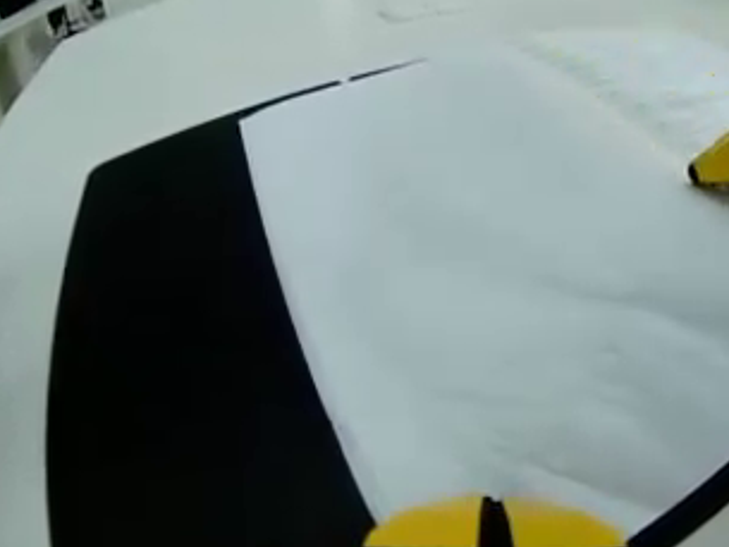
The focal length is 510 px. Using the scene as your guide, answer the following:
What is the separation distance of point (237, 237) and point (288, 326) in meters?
0.062

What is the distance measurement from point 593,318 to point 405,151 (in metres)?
0.130

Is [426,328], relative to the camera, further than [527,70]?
No

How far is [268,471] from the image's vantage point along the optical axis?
13.7 centimetres

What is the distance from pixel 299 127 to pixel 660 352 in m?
0.223

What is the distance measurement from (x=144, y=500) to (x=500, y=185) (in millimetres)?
184

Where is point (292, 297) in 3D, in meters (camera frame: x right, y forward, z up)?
(-0.027, 0.185, -0.009)

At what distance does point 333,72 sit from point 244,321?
228mm

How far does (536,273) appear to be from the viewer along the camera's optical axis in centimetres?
17.0

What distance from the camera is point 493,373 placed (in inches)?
5.70

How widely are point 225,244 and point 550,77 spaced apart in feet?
0.697

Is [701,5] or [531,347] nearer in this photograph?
[531,347]

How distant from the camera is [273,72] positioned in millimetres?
365

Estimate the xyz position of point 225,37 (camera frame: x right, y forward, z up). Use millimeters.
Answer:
(-158, 476, 242)

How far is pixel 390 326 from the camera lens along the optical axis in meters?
0.166

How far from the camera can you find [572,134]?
0.228 meters

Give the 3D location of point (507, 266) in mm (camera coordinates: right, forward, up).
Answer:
(51, 175, 3)

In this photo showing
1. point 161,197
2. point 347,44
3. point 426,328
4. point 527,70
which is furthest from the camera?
point 347,44

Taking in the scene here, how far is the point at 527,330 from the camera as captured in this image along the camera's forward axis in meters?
0.153

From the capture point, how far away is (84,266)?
0.226 m

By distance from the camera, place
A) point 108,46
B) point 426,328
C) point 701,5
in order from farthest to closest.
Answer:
point 108,46, point 701,5, point 426,328

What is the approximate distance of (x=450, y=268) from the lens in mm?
180
